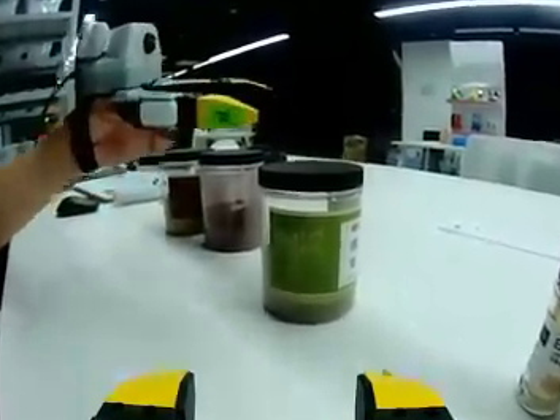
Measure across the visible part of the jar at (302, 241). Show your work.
Real span ≈ 7.1 cm
Edges: (264, 241), (357, 241)
Span in pixels = 357 − 264 = 93 px
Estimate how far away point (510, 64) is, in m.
3.435
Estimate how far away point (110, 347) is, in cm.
22.2
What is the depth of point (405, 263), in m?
0.365
